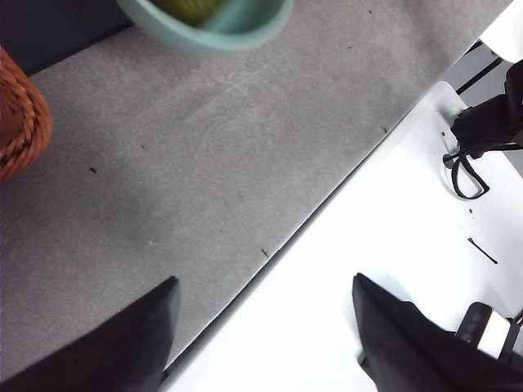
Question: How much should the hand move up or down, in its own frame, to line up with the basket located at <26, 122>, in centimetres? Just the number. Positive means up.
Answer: 3.4

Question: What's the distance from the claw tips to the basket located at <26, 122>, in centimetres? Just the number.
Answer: 19.0

